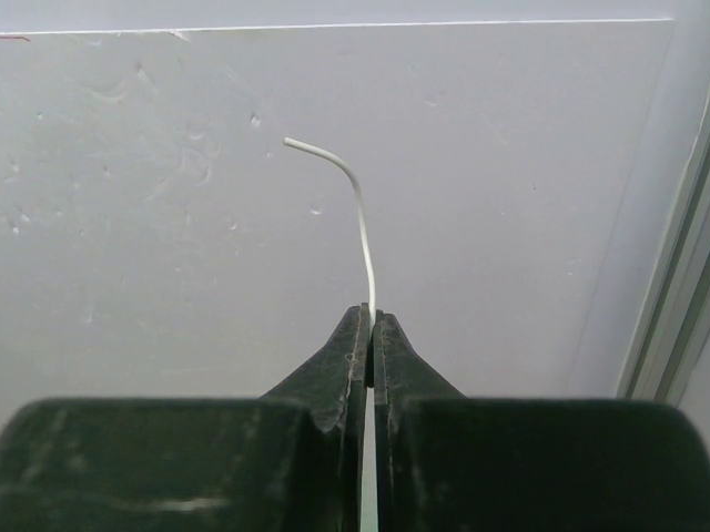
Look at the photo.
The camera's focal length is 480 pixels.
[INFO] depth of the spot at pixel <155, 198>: 32.0 cm.
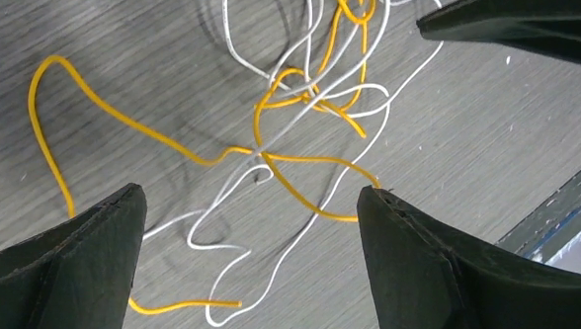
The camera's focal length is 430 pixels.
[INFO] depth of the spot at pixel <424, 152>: 27.3 cm.
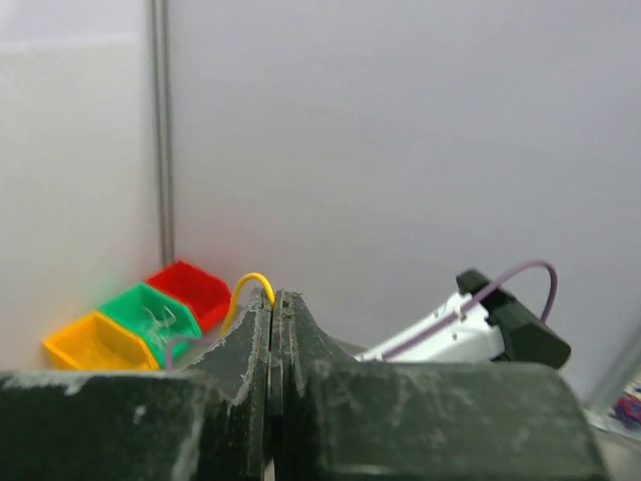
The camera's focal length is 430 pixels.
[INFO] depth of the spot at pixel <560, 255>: 82.5 cm.
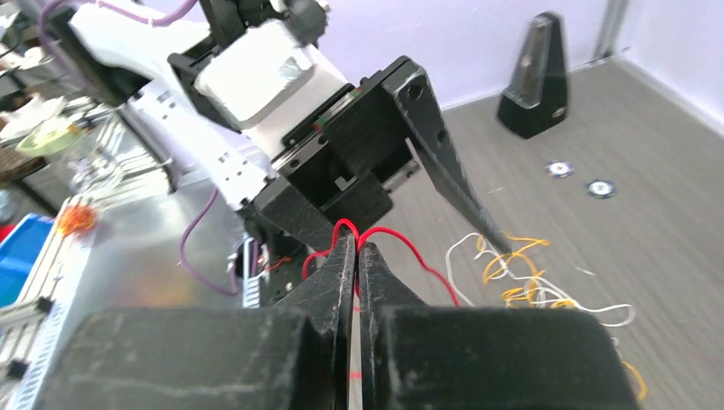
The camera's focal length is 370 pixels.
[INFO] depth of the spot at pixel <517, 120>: 68.7 cm.
